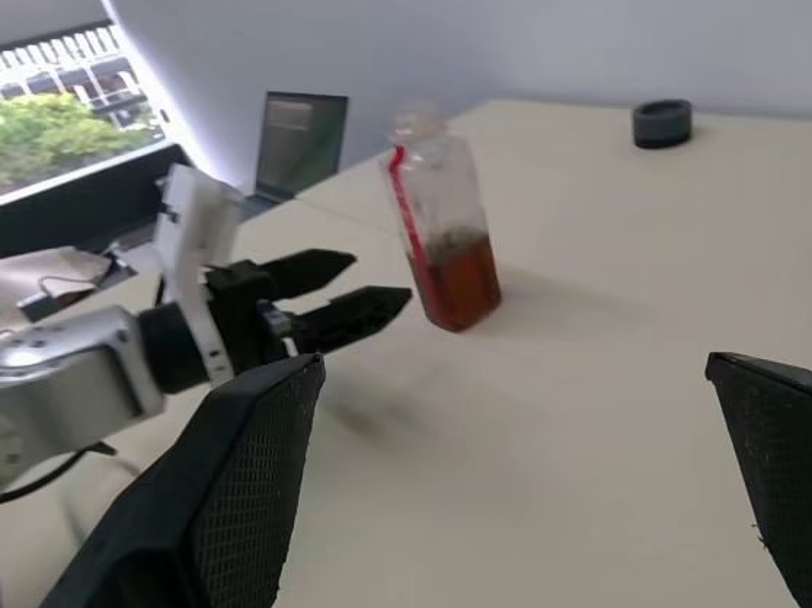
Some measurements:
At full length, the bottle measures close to 150 millimetres.
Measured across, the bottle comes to 56 millimetres.
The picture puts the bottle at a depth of 368 millimetres.
